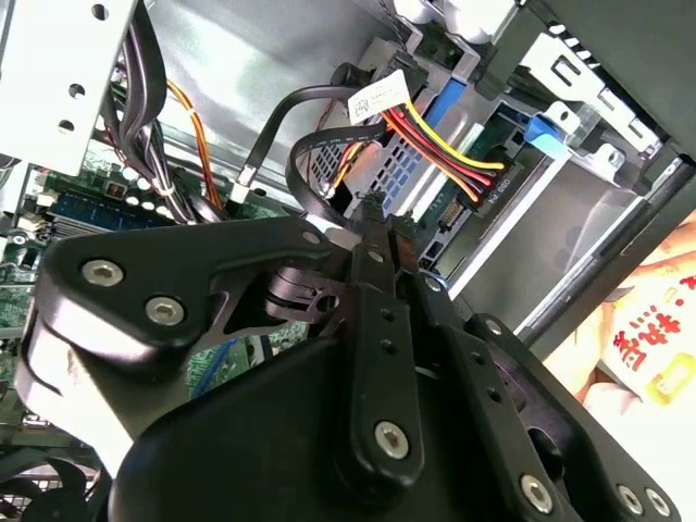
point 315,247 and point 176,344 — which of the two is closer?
point 176,344

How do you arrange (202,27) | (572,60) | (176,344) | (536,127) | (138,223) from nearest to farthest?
(176,344), (572,60), (536,127), (202,27), (138,223)

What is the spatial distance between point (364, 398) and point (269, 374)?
18mm

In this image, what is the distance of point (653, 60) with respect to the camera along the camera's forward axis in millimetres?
136

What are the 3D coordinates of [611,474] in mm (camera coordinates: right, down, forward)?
(49, 40, 79)

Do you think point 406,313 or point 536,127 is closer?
point 406,313

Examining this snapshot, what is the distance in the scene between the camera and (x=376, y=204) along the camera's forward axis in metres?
0.158

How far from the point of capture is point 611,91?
0.144 m

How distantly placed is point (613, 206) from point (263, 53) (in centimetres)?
20.8

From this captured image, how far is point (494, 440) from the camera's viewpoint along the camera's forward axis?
6.9 cm

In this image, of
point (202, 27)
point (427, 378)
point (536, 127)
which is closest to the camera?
point (427, 378)

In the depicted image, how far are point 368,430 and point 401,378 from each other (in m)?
0.015

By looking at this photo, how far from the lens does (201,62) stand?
252mm

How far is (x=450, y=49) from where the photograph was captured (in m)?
0.205

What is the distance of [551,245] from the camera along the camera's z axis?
22.9 cm

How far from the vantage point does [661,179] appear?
0.581 ft

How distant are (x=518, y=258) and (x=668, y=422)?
46.5cm

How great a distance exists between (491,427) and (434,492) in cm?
1.4

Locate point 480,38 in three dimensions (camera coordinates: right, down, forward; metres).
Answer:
(0.042, -0.069, 0.134)

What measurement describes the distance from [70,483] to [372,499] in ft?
1.092

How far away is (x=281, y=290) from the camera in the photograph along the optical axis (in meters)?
0.107

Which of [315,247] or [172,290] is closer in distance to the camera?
[172,290]

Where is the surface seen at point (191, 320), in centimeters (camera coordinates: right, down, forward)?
(-2.5, 1.0, 7.1)
